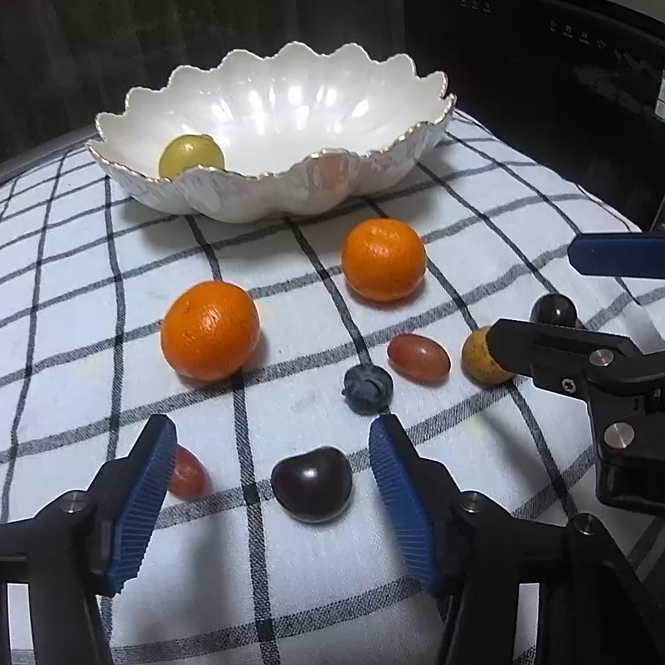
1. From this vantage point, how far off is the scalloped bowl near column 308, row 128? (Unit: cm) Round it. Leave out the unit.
37
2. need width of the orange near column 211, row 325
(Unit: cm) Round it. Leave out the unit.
4
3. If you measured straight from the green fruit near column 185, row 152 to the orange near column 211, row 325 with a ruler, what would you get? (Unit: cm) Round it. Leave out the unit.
15
